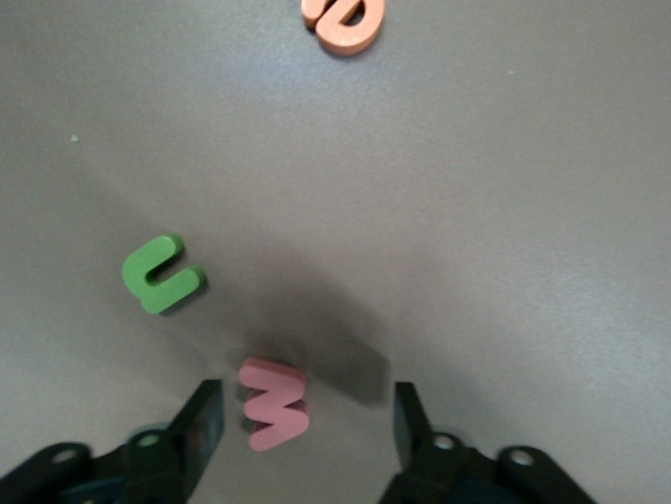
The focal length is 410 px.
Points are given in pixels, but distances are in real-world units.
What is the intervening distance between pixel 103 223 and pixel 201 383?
0.07 metres

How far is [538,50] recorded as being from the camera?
0.463 feet

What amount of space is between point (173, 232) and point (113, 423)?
83 mm

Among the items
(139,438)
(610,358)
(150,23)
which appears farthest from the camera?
(610,358)

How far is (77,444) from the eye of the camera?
0.11 metres

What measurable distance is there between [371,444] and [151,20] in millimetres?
178

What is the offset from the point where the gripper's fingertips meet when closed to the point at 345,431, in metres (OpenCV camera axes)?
(0.014, 0.012, 0.001)

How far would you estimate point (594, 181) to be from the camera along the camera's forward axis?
5.86 inches

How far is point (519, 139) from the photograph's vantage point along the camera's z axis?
146 millimetres

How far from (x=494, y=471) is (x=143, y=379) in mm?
130

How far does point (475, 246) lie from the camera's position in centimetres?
15.2

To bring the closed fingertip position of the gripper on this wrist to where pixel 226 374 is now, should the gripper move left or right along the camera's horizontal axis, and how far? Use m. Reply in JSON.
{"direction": "left", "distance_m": 0.033}

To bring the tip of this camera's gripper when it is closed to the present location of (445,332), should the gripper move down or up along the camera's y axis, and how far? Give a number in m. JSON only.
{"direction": "up", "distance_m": 0.029}

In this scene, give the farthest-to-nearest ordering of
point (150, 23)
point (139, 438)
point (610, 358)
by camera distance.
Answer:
point (610, 358) → point (150, 23) → point (139, 438)

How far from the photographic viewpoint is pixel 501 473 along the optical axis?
0.10 m

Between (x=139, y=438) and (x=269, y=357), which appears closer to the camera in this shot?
(x=139, y=438)

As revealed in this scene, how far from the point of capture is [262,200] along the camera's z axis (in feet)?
0.49

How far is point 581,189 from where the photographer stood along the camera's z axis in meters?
0.15

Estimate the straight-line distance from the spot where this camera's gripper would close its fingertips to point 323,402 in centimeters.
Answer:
0.5

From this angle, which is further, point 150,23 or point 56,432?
point 56,432

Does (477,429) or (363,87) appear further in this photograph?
(477,429)

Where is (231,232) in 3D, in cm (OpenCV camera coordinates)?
(-4.0, -0.8, 15.0)

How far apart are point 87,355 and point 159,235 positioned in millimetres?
57

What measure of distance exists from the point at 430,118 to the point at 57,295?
154mm

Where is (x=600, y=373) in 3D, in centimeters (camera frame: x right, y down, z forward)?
(10.5, 4.8, 16.2)

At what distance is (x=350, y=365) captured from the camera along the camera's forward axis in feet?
0.52

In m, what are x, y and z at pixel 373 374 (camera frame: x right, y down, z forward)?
(0.014, 0.048, 0.160)
